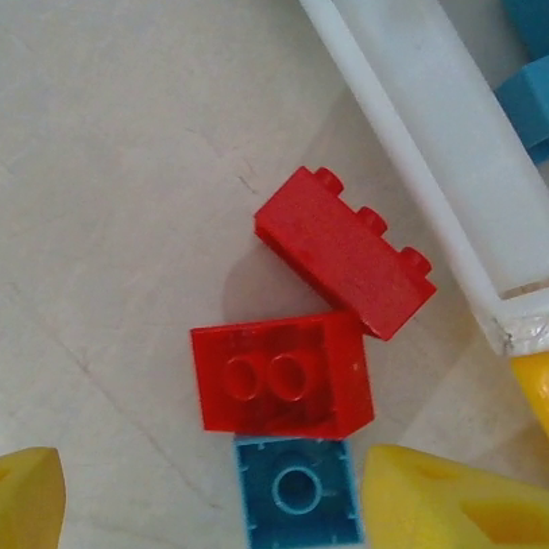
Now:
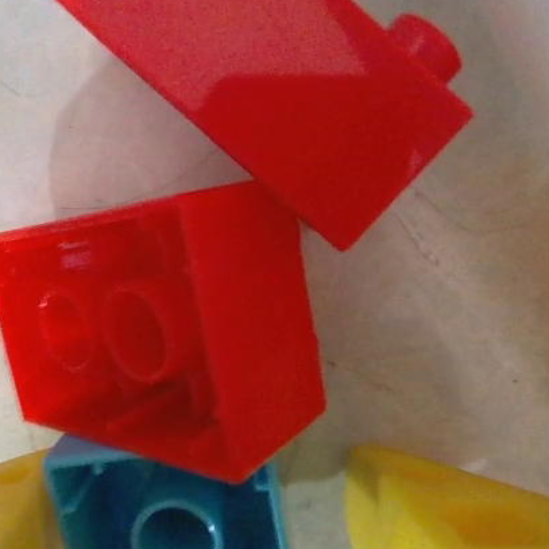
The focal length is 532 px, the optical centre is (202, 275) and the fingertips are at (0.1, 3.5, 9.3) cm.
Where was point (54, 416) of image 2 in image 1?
[227, 425]
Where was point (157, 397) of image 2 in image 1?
[293, 409]
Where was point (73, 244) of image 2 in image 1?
[252, 334]
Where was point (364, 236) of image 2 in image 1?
[394, 336]
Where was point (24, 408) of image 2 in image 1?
[206, 422]
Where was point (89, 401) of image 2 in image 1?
[246, 416]
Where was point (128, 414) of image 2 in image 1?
[279, 418]
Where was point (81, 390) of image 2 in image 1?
[242, 412]
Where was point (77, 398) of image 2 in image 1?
[239, 415]
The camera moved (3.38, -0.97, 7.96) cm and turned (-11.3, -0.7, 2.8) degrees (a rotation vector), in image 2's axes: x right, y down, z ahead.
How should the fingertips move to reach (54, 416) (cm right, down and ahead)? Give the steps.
Match in image 1: (227, 425)
Lens distortion: small
Without the rotation = (227, 425) rotated by (11.3, 0.7, -2.8) degrees = (237, 315)
Shift in x = 237 - 54 = 183 px
Pixels from centre = 237 - 202 = 35 px
Depth = (focal length × move right - pixels from centre × move ahead) / shift = (532 × 3.38 - 35 × 7.96) / 183 = (1798.16 - 278.6) / 183 = 1519.56 / 183 = 8.3 cm
Right of the camera = (x - centre x) × depth / focal length = (54 - 202) × 8.3 / 532 = -2.3 cm
Down from the camera = (y - centre y) × depth / focal length = (416 - 275) × 8.3 / 532 = 2.2 cm
From the fingertips = (right, down, depth) - fingertips = (-2.3, 2.2, 8.3) - (0.1, 3.5, 9.3) = (-2.4, -1.3, -1.0) cm
Between the fingers? maybe
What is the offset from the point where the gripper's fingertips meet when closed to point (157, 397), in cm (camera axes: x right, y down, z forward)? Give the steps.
Match in image 1: (293, 409)
Lens distortion: small
Without the rotation = (293, 409) rotated by (11.3, 0.7, -2.8) degrees = (301, 297)
Shift in x = 301 - 157 = 144 px
Pixels from centre = 301 - 202 = 99 px
Depth = (focal length × move right - pixels from centre × move ahead) / shift = (532 × 3.38 - 99 × 7.96) / 144 = (1798.16 - 788.04) / 144 = 1010.12 / 144 = 7.0 cm
Right of the camera = (x - centre x) × depth / focal length = (157 - 202) × 7.0 / 532 = -0.6 cm
Down from the camera = (y - centre y) × depth / focal length = (397 - 275) × 7.0 / 532 = 1.6 cm
From the fingertips = (right, down, depth) - fingertips = (-0.6, 1.6, 7.0) - (0.1, 3.5, 9.3) = (-0.7, -1.9, -2.3) cm
Between the fingers? no
